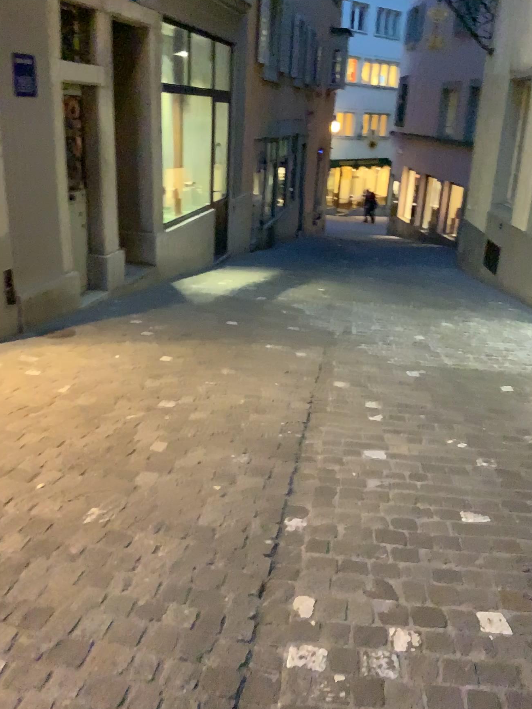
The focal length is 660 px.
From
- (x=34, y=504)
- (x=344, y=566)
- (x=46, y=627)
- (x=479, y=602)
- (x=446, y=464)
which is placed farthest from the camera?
(x=446, y=464)

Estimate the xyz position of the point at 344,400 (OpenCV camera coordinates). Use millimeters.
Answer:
(471, 276, 3948)

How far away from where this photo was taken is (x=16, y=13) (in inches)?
166

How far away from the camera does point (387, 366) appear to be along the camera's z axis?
4691 mm

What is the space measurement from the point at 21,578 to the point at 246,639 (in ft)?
2.41

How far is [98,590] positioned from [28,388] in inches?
75.1

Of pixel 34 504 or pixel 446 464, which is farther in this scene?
pixel 446 464

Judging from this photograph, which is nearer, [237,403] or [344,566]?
[344,566]

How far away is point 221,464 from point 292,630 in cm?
109

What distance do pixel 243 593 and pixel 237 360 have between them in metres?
2.56

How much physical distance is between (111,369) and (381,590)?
2.47 meters

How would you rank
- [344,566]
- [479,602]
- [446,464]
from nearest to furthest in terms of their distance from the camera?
[479,602]
[344,566]
[446,464]

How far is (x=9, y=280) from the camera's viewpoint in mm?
4595

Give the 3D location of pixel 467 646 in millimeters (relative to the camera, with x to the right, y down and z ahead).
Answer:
(578, 837, 1910)

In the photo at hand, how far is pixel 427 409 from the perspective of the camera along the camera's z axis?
3.86m

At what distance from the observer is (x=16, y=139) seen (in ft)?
14.5

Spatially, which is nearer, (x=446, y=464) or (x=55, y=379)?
(x=446, y=464)

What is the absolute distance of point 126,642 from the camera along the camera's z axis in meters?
1.84

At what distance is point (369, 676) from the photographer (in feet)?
5.86

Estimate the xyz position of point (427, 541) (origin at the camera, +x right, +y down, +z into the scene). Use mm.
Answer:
(596, 691, 2444)

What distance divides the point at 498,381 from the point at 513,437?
103cm

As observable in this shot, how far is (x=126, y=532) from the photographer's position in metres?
2.36

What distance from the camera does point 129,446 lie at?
3.06 m
